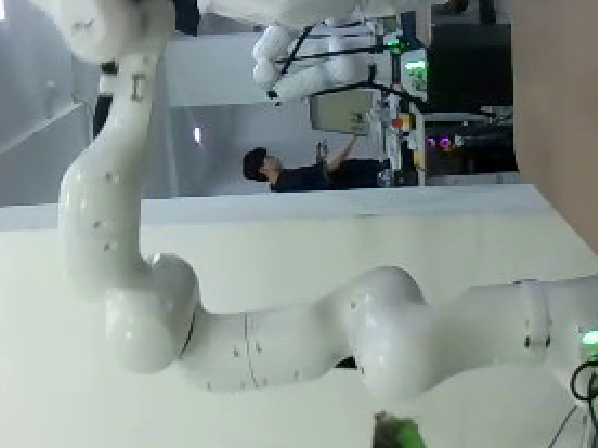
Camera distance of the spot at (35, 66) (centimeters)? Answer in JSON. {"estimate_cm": 362.6}
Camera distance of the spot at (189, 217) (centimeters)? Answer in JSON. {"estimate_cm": 204.7}
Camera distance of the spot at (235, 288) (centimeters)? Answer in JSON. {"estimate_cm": 206.5}
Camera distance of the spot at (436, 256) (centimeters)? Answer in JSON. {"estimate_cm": 201.5}
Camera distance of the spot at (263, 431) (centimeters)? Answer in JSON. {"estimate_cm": 224.6}
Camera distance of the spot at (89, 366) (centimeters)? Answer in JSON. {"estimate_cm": 217.4}
